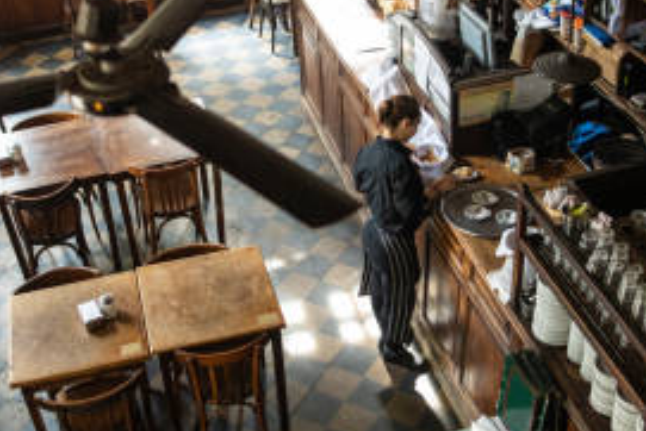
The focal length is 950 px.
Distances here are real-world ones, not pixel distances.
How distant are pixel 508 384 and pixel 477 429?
0.29 m

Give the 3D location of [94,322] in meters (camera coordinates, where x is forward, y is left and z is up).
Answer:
(5.23, 1.26, -0.59)

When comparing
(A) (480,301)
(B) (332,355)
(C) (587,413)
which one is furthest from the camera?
(B) (332,355)

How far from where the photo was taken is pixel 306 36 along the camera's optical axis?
8343 millimetres

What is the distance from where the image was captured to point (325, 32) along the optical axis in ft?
24.4

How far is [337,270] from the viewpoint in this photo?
7.01m

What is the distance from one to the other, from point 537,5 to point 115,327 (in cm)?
483

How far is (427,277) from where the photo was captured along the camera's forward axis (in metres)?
5.96

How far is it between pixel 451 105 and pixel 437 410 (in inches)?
73.4

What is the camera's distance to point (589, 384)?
420 cm

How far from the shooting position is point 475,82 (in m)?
5.52

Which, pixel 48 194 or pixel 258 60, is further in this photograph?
pixel 258 60

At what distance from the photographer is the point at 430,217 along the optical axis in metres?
5.59

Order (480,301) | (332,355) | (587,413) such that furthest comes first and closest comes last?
(332,355) → (480,301) → (587,413)

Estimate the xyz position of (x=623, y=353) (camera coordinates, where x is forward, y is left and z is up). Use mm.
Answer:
(3713, -1158, -529)

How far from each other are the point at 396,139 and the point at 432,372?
1.63m

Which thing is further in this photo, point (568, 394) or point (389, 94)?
point (389, 94)

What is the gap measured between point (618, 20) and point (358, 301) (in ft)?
9.03

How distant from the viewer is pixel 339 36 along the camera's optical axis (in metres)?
7.34

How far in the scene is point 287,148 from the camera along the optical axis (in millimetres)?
8366

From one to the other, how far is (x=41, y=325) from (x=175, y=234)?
226 cm

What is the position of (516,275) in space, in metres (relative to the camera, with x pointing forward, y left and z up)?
(4.52, -0.91, -0.28)
